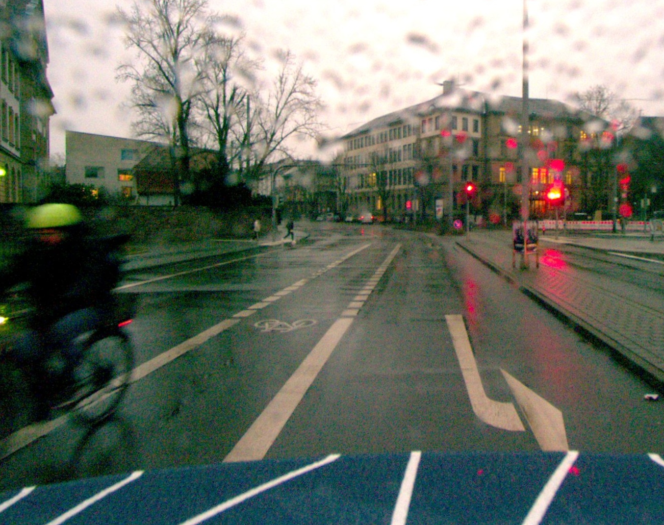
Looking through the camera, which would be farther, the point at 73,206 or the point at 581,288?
the point at 73,206

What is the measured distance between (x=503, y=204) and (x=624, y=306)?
213 ft

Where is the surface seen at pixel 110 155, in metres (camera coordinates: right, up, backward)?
(-35.79, 18.29, -85.37)

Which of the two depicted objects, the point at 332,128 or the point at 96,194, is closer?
the point at 96,194

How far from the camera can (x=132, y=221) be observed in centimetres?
2973

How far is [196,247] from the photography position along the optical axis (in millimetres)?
26495

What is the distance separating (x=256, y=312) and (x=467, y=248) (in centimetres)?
1372

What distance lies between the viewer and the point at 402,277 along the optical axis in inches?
510

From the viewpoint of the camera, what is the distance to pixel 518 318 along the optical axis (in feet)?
23.5

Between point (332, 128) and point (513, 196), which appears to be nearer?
point (332, 128)

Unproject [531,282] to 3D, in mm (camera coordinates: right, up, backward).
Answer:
(4522, -483, -9812)

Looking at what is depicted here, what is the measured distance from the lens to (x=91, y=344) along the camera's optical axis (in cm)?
361

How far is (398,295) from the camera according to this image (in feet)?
32.7

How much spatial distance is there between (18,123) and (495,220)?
186ft

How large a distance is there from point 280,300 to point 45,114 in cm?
5873

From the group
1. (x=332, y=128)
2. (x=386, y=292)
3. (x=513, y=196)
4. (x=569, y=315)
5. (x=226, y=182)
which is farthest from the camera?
(x=513, y=196)

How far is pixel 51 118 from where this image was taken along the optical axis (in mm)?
68752

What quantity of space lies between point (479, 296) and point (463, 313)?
1.68 meters

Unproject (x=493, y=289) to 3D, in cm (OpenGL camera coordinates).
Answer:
(366, -61, -989)

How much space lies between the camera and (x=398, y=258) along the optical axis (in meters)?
18.5

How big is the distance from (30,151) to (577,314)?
50.5m

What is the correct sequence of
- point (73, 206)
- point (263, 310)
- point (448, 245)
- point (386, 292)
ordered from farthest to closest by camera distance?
point (73, 206), point (448, 245), point (386, 292), point (263, 310)

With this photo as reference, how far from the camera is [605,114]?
197ft
